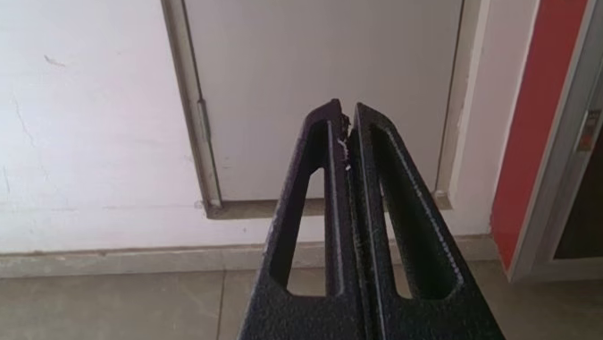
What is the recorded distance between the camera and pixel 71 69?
1.102m

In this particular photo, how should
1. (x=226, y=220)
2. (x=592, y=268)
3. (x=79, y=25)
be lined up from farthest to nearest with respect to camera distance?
(x=226, y=220), (x=592, y=268), (x=79, y=25)

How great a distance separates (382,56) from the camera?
112.4 cm

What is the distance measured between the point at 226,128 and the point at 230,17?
0.862 feet

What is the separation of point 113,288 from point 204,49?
0.701 metres

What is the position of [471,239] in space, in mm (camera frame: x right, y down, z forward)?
(416, 167, 1433)

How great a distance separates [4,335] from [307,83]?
94.6 cm

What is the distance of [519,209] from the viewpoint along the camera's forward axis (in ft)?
3.793

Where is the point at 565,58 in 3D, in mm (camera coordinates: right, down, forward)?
(420, -178, 916)

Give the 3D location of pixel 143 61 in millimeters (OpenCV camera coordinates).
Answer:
(-300, -207, 1091)

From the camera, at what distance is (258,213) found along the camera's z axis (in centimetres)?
138.5

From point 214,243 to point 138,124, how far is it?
0.396 metres

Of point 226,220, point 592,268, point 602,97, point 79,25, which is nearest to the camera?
point 602,97

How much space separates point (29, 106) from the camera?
1.159 m

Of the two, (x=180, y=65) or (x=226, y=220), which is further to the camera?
(x=226, y=220)

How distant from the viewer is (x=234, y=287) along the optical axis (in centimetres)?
145.2

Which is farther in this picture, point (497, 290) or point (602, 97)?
point (497, 290)

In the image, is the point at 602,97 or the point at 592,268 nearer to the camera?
the point at 602,97

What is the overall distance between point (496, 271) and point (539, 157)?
0.473 metres

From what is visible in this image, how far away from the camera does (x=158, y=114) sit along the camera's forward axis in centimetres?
117.5

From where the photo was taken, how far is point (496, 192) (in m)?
1.309

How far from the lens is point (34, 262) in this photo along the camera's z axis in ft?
4.813

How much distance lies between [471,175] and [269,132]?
45.6 cm
